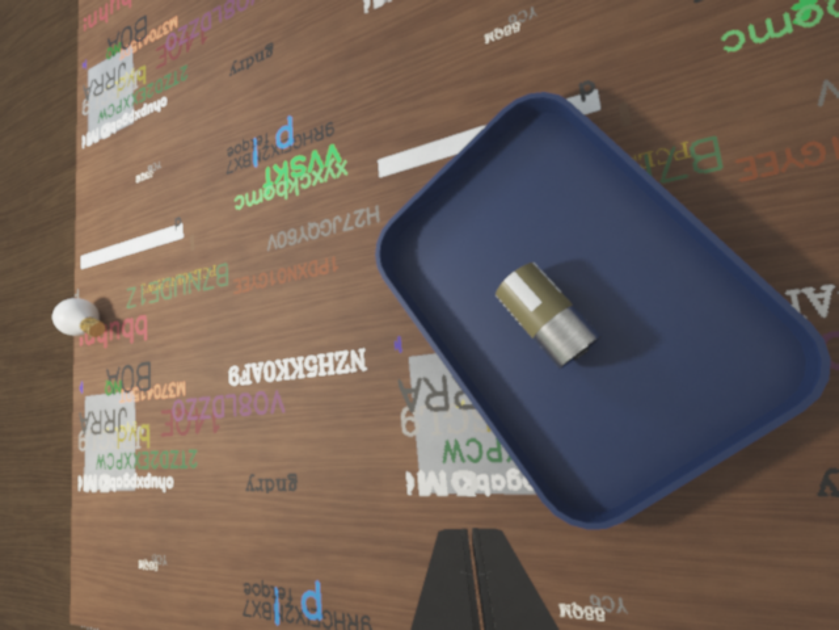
### In the end effector's frame, what's the up/down move from the current aim to the tray seen at <633, 277>?
A: down: 2 inches
B: up: 2 inches
B: up: 2 inches

### Is the battery seen at <547, 315> less than 9 inches away from the gripper tips or not?
A: Yes
B: No
A: Yes

### How distant is the bulb seen at <78, 318> from the gripper fingertips?
A: 5 inches
B: 9 inches
C: 27 inches
D: 16 inches
D: 16 inches

### Please state the horizontal and vertical adjustment that aligns the gripper's axis with the surface at <490, 323>.
A: left: 1 inch, up: 1 inch
B: right: 1 inch, up: 1 inch
B: right: 1 inch, up: 1 inch

### Vertical misalignment, gripper frame, to the surface at <134, 624>: how much and which way?
A: up: 9 inches
B: down: 9 inches
B: down: 9 inches

### how far left-right is the tray seen at <633, 277> relative to the hand
A: right: 4 inches
B: left: 4 inches
A: right: 4 inches

### I need the approach-axis distance from the fingertips to the tray seen at <633, 277>. (Unit: inches) Roughly is fine.
5 inches.

### Operator question: is the surface at <134, 624> on the right of the gripper?
A: Yes
B: No
B: No

